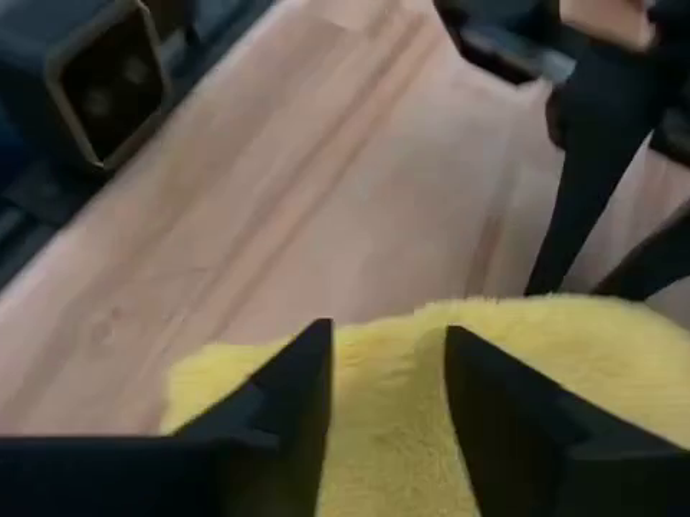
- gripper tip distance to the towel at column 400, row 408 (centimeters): 2.3
